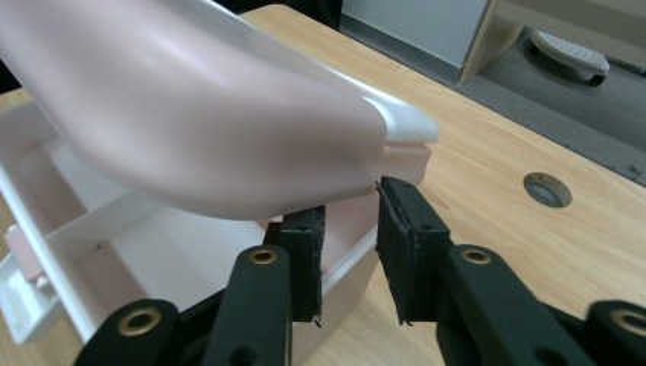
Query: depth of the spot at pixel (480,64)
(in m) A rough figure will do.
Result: 1.55
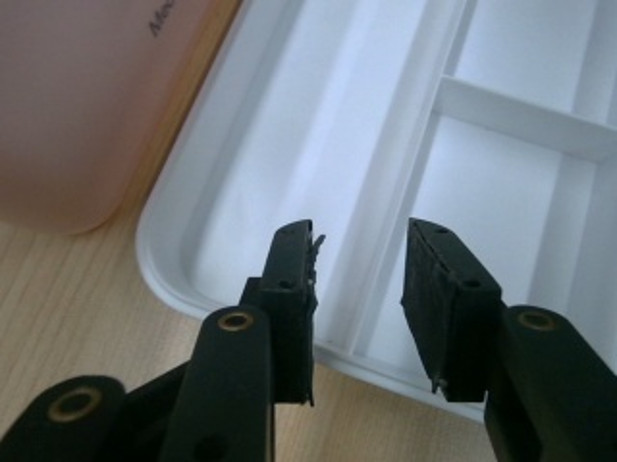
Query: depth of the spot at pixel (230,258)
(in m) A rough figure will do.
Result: 0.16
